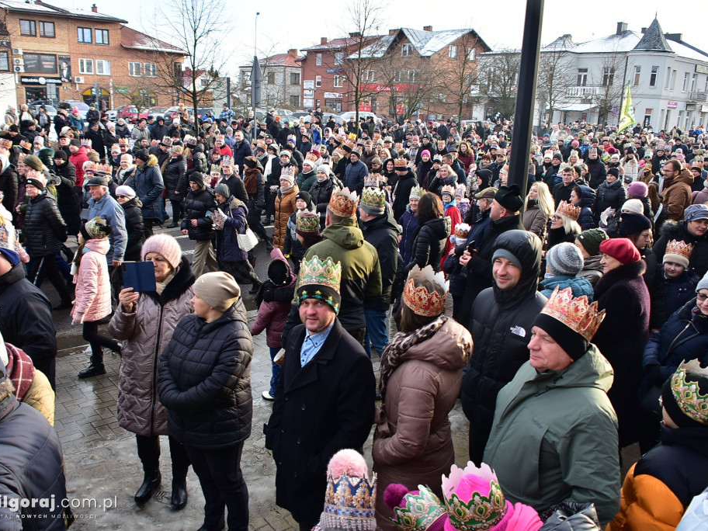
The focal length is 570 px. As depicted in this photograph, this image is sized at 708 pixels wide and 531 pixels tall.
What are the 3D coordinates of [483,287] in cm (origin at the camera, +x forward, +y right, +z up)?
(566, 128, -22)

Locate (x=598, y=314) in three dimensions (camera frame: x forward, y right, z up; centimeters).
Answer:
(283, 121, -24)

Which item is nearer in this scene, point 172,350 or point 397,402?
point 397,402

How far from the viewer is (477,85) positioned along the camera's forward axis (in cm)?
4390

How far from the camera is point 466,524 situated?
190 centimetres

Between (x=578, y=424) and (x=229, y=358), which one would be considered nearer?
(x=578, y=424)

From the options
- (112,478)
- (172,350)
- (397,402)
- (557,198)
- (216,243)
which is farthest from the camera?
(557,198)

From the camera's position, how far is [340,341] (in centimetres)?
328

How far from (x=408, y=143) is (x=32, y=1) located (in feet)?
182

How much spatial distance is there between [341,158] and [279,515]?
1108 cm

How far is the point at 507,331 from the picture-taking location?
360cm

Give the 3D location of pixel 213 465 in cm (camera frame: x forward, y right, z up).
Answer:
(364, -91, -129)

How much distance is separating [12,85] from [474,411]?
122 ft

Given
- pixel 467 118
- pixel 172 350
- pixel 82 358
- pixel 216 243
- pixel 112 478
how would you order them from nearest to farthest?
pixel 172 350 → pixel 112 478 → pixel 82 358 → pixel 216 243 → pixel 467 118

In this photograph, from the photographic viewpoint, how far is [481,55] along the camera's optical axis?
2019 inches

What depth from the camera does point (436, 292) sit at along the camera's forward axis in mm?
3145

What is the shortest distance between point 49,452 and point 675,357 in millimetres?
4037

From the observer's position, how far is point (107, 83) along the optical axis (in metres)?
60.6

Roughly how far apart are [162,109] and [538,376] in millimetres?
42002

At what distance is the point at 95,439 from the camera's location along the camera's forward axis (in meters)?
4.98

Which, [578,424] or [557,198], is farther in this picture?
[557,198]

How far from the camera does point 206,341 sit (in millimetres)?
3550

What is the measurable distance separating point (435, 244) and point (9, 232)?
438cm
